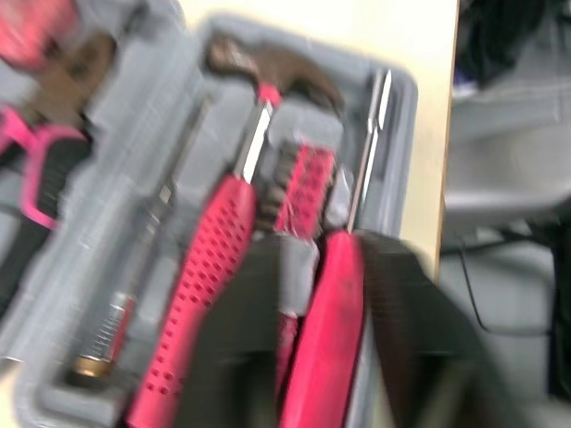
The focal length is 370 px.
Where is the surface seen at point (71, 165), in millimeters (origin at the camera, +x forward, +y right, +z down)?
(156, -91, -21)

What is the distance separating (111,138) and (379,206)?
12.5cm

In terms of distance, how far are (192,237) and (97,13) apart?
0.14 m

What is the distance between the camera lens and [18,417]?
0.12m

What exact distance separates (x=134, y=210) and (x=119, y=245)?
1.6cm

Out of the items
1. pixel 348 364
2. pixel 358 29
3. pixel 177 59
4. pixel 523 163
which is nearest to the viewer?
pixel 348 364

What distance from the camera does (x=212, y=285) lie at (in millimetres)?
143

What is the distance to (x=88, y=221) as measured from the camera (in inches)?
5.75

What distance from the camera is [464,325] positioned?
0.06m

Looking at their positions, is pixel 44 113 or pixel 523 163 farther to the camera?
pixel 523 163

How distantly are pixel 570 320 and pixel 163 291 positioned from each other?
301 millimetres

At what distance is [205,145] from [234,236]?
0.156 ft

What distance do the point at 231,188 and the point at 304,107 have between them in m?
0.06

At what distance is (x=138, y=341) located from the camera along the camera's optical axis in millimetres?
141

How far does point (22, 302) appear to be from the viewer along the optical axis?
0.443 ft

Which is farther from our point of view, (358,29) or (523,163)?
(523,163)

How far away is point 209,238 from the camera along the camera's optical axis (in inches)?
5.92

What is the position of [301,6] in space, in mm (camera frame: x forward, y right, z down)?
(237, 10, -135)

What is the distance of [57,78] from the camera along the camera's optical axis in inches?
6.86

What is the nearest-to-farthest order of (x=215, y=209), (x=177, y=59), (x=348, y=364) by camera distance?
1. (x=348, y=364)
2. (x=215, y=209)
3. (x=177, y=59)

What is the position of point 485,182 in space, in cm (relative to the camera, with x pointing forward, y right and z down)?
(34.3, 18.8, -3.0)

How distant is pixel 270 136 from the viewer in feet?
0.59

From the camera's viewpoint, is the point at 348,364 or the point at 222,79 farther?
the point at 222,79
